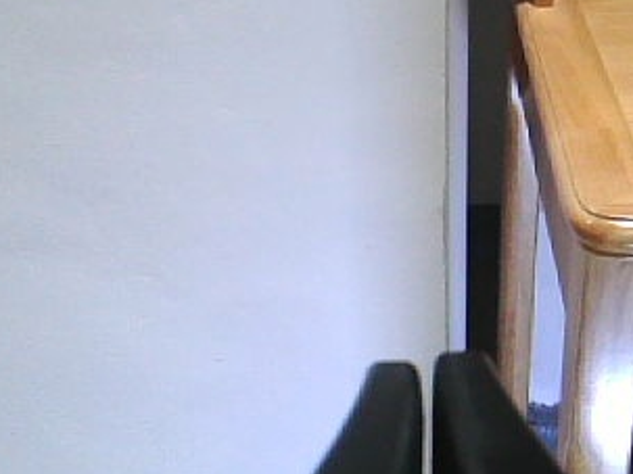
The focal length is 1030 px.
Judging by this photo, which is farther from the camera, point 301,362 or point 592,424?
point 301,362

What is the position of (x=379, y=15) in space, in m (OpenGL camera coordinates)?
(0.046, 0.162, -0.750)

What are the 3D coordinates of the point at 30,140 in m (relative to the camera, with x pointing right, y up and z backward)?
(-0.222, 0.076, -0.836)

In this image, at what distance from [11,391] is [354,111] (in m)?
0.425

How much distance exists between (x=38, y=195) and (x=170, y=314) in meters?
0.151

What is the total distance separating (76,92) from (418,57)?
26.3 cm

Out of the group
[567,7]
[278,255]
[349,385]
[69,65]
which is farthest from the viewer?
[349,385]

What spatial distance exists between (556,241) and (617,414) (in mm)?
112

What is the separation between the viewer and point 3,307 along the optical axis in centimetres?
93.1

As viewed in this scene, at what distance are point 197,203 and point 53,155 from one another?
0.117 meters

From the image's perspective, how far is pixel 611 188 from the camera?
52.6cm

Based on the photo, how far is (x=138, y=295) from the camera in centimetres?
91.2

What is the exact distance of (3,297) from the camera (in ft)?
3.034

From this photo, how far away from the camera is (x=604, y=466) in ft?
2.029

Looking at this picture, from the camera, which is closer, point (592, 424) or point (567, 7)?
point (592, 424)

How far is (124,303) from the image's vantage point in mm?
919

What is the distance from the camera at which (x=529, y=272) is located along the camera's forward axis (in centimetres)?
88.1

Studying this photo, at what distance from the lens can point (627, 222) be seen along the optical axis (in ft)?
1.651

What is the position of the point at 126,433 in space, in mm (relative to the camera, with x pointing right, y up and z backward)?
(-174, -181, -1003)

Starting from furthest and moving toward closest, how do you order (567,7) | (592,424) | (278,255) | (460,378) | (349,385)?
1. (349,385)
2. (278,255)
3. (567,7)
4. (592,424)
5. (460,378)

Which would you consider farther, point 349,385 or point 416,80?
point 349,385

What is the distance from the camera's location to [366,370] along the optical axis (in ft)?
3.086

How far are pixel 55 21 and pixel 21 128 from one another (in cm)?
9.7
